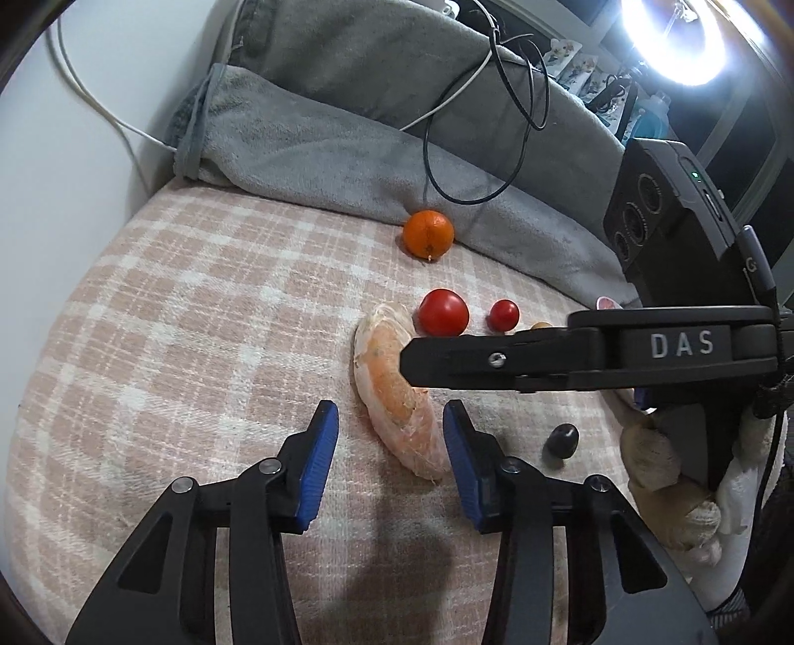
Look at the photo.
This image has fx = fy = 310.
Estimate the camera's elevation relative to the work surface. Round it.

14 centimeters

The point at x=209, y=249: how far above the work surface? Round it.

0 centimeters

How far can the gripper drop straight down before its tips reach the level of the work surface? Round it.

2 centimeters

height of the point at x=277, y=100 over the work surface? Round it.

7 centimeters

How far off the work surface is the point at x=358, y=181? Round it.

3 centimeters

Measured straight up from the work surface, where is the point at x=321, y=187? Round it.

2 centimeters

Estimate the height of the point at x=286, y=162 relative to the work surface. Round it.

3 centimeters

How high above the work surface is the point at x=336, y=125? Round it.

6 centimeters

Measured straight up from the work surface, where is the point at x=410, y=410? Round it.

2 centimeters

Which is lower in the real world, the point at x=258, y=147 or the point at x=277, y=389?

The point at x=277, y=389

